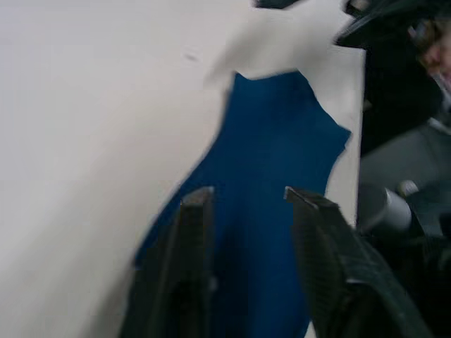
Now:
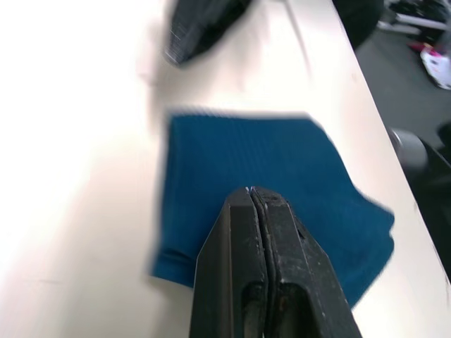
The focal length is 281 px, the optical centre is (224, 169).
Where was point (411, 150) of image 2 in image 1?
[395, 211]
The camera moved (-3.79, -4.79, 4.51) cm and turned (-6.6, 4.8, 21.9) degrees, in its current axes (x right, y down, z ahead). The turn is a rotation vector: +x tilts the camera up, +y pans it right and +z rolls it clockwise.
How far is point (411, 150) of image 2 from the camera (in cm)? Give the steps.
Match in image 1: (395, 211)
Lens distortion: small
Without the rotation = (395, 211) rotated by (6.6, -4.8, -21.9) degrees = (362, 119)
Shift in x = 362 - 411 = -49 px
Pixels from centre = 362 - 224 = 138 px
Depth = (focal length * move right - pixels from centre * move ahead) / shift = (281 * (-3.79) - 138 * 4.51) / (-49) = (-1064.99 - 622.38) / (-49) = -1687.37 / (-49) = 34.4 cm
